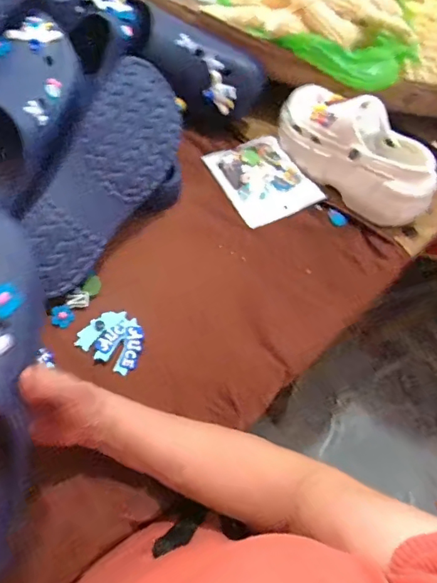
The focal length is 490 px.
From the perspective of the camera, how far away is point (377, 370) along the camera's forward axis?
121.9 centimetres

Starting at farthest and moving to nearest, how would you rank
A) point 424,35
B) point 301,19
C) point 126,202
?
point 424,35
point 301,19
point 126,202

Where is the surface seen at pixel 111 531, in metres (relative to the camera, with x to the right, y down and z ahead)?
(-0.097, 0.215, 0.448)

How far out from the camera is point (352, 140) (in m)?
0.632

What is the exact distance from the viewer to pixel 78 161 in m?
0.533

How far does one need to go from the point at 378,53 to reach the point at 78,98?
16.94 inches

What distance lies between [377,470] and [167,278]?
2.760ft

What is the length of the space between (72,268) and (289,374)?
0.263 metres

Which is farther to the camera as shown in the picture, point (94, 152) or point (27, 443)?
point (94, 152)

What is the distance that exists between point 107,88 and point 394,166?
1.178 ft

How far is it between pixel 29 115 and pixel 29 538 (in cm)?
40.4

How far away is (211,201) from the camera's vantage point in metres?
0.674

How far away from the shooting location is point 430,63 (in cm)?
80.1

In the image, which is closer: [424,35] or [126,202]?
[126,202]

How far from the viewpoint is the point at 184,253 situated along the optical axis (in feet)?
2.008

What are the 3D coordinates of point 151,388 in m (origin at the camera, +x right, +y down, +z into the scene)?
(-0.070, 0.098, 0.508)

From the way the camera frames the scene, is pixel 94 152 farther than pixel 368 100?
No

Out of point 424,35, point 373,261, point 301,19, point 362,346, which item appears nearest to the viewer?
point 373,261

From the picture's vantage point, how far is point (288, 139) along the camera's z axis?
2.344 ft

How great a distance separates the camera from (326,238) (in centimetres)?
65.7

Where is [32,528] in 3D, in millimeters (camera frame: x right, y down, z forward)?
(-162, 204, 426)

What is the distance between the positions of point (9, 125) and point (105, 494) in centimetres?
37.0

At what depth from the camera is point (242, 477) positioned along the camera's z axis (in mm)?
421
